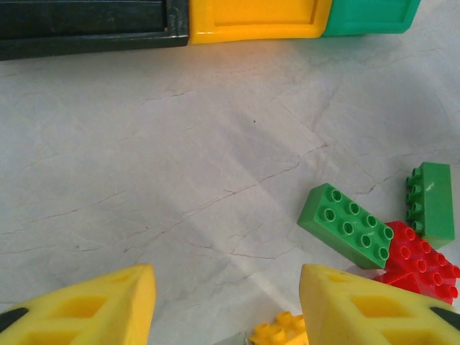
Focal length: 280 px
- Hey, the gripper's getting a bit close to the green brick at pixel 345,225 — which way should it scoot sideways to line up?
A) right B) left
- A)
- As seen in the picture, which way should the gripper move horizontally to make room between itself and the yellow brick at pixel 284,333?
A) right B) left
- B)
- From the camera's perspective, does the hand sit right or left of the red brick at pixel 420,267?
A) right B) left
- B)
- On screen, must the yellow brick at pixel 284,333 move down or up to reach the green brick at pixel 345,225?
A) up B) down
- A)
